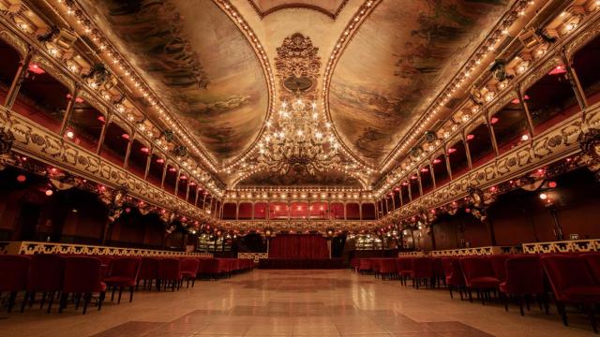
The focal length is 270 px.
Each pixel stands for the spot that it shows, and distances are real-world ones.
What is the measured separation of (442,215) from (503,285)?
11.6 metres

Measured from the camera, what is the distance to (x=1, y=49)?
720 centimetres

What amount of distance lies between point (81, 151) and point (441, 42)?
13008 mm

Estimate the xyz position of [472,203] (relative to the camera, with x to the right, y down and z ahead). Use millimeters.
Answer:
(6539, 1329, 10211)

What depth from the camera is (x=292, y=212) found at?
25.7 m

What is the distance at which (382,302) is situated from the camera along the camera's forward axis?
16.4 ft

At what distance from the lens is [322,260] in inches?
844

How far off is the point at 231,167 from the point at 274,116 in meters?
6.65

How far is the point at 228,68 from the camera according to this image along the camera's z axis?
13102 mm

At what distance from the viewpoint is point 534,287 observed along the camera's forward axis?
13.7 ft

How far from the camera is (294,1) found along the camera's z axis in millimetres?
11977

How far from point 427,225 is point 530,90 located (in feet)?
24.7

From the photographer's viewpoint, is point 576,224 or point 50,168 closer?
point 50,168

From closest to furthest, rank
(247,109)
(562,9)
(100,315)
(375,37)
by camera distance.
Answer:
(100,315), (562,9), (375,37), (247,109)

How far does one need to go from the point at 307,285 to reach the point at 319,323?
524 centimetres

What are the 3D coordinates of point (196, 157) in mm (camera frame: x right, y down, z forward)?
(-7185, -748, 18734)

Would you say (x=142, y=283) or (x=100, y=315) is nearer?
(x=100, y=315)

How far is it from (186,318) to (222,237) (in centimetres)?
2143

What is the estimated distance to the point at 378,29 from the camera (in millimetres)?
11203

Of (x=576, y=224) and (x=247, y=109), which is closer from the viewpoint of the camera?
(x=576, y=224)

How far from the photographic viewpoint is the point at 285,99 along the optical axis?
16.8 m

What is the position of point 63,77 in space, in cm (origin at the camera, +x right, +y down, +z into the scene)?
(-722, -279, 824)

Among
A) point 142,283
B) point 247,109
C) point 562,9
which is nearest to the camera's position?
point 562,9
